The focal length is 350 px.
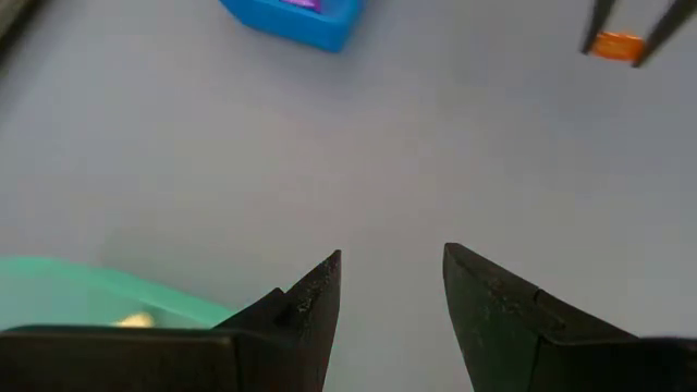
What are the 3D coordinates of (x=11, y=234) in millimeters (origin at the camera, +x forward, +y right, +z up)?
(261, -254, -26)

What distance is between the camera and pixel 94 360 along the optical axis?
0.117 feet

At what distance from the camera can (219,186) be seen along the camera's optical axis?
0.865 ft

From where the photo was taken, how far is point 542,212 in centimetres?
25.5

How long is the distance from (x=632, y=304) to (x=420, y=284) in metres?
0.147

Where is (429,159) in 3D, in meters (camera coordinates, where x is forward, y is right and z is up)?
(0.264, 0.058, 0.030)

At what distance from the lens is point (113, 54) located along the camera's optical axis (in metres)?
0.285

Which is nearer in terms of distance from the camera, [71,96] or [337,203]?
[337,203]

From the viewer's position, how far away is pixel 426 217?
0.256 m

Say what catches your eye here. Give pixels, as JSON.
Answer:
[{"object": "cream trinket", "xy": [136, 319]}]

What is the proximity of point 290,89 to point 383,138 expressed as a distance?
0.083 meters

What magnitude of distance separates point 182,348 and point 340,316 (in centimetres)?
22.1

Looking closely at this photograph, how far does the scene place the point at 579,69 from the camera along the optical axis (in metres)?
0.274

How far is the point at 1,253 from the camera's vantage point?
0.259 m

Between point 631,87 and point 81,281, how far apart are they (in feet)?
1.438

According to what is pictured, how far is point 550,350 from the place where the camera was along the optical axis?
5.6 cm

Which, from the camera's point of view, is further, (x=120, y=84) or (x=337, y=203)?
(x=120, y=84)
